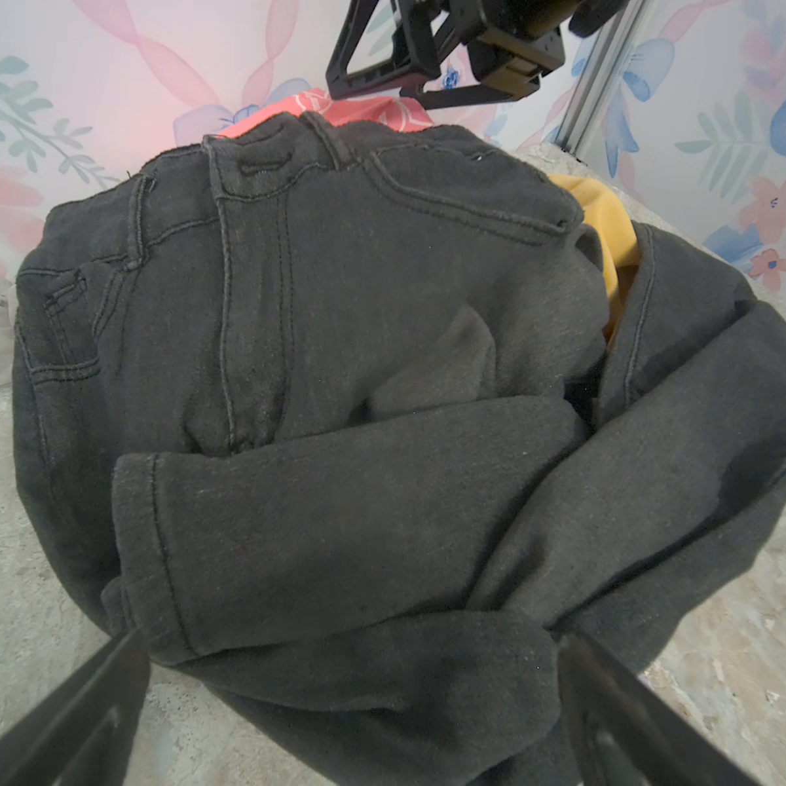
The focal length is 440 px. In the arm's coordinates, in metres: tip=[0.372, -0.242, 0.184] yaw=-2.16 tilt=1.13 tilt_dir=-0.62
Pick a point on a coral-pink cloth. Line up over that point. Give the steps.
Coral-pink cloth: pixel (393, 110)
Spot straight below the gripper: (329, 708)
Error right in the image ~ 0.030 m
Error up in the image ~ 0.291 m
Image right, in the arm's axes = (cos(yaw), sin(yaw)) = (cos(-2.16), sin(-2.16)) = (-0.556, -0.831)
Image up, in the arm's axes = (-sin(yaw), cos(yaw)) = (0.831, -0.556)
Move = error right * image right + error up * image up = 0.030 * (-0.556, -0.831) + 0.291 * (0.831, -0.556) = (0.225, -0.187) m
Target = tip + move = (0.372, -0.242) + (0.225, -0.187) = (0.597, -0.429) m
Distance to move = sqrt(0.225**2 + (-0.187)**2) = 0.293 m
Lined up to begin with (within 0.02 m)? 0.293 >= 0.02, so no
